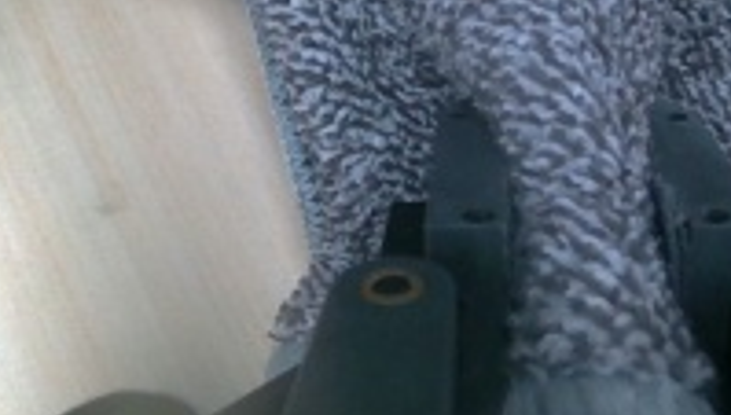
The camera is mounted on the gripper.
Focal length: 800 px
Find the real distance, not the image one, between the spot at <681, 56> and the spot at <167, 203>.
roughly 3.6 in

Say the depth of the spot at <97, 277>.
roughly 5.9 in

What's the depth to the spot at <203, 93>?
roughly 6.0 in

